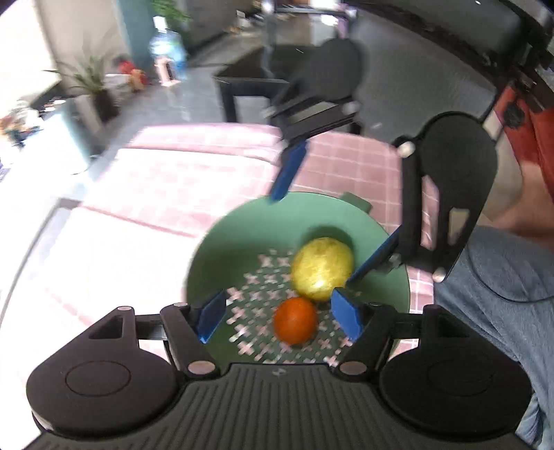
What is the distance between the camera and the yellow pear seen at (x=322, y=268), in millimetres? Roughly is fine. Leave out the unit. 206
Compute the depth difference, the bowl seen at (x=221, y=249) minus point (x=351, y=420). I need it in millimetres. Roughly is fine. Leave out the unit. 196
Is point (x=132, y=276) farther from the camera than the pink checked cloth seen at (x=166, y=180)? No.
